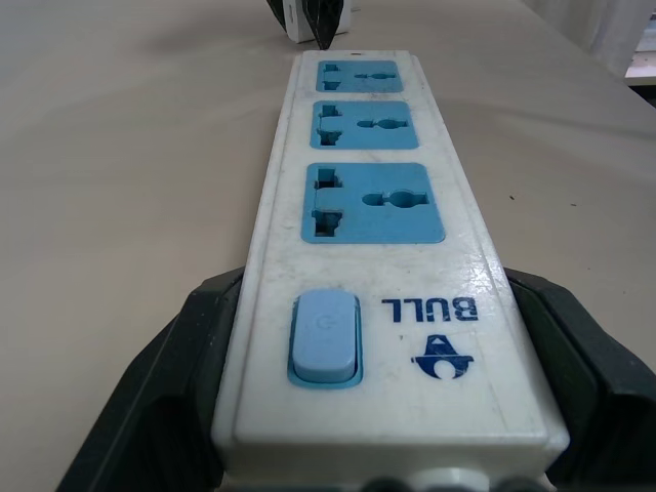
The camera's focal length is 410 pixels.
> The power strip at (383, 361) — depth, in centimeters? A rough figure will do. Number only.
7
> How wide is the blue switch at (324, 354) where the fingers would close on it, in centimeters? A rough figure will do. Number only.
1
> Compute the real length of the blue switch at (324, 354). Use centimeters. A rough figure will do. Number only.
2
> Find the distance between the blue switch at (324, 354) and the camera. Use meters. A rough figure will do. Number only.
0.07
